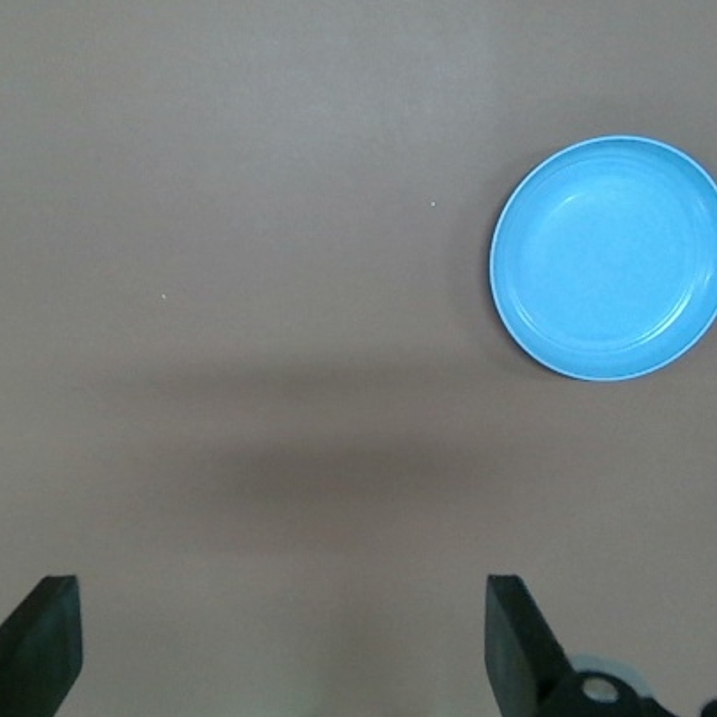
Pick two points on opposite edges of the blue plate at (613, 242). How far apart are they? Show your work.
Physical size: about 19.5 cm
Opposite edges: (612, 137), (612, 378)
Size in the image = 378 - 137 = 241 px
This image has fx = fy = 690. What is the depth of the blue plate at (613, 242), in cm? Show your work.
Depth = focal length * physical size / size in the image = 690 * 19.5 / 241 = 55.8 cm
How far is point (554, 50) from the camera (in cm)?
54.3
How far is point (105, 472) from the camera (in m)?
0.61
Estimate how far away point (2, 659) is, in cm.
11.6
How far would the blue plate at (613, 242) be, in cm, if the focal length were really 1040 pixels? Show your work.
Depth = focal length * physical size / size in the image = 1040 * 19.5 / 241 = 84.1 cm
